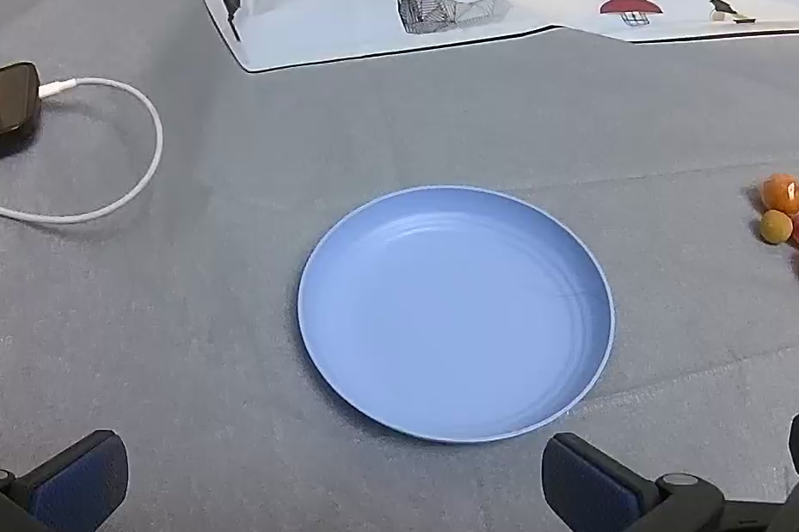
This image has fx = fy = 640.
### Do you know how wide the pale blue plate @ (455, 312) is (inches)? Return JSON.
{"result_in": 7.7}

